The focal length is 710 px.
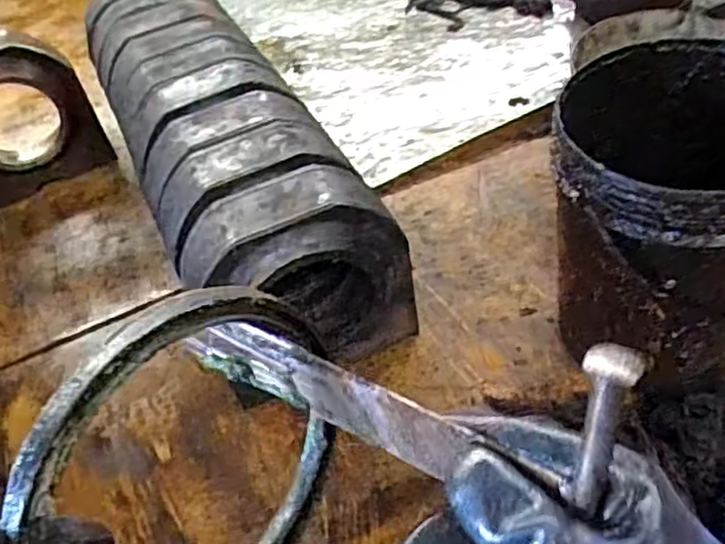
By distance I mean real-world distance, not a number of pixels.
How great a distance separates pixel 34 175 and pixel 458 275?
89.5 cm

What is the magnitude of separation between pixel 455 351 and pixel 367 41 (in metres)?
0.956

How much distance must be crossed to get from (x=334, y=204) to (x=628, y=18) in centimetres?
72.8

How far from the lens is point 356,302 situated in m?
1.051

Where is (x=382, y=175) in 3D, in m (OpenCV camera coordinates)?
(0.038, -0.182, 1.343)

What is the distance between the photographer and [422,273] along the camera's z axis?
1166mm

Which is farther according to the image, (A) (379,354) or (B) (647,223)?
(A) (379,354)

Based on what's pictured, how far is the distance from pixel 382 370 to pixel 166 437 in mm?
330

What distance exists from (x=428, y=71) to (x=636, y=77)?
2.390 ft

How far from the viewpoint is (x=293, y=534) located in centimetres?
44.4

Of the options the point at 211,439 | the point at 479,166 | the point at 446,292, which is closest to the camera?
the point at 211,439

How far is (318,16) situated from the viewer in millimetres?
1840

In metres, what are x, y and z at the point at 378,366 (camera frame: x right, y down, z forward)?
(0.024, 0.138, 1.035)

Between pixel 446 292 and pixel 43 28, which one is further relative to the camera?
pixel 43 28

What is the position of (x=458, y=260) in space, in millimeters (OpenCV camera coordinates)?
(162, -19, 1183)

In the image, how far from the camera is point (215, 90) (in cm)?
105.6

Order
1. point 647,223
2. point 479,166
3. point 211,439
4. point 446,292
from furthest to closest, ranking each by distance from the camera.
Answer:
1. point 479,166
2. point 446,292
3. point 211,439
4. point 647,223

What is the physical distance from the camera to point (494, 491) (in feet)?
0.931

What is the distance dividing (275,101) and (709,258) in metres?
0.618

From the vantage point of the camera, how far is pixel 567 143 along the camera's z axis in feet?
2.471

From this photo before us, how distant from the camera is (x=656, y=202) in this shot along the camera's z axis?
0.691 metres

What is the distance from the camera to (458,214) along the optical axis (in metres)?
1.254

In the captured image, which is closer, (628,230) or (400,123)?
(628,230)
